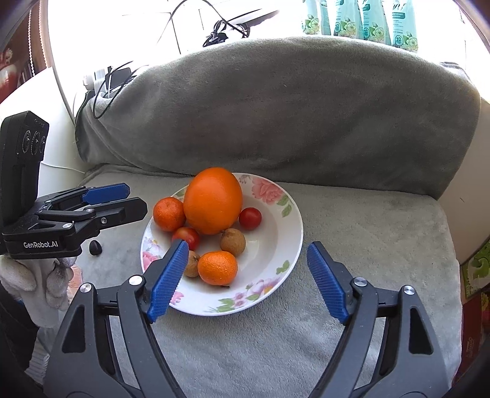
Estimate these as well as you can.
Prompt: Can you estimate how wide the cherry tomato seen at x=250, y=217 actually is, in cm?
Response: 2.4 cm

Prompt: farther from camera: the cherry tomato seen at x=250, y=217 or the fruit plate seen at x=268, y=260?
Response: the cherry tomato

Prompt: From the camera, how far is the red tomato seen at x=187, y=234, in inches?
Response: 7.6 in

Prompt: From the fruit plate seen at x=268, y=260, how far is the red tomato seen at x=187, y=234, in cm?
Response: 8.8 cm

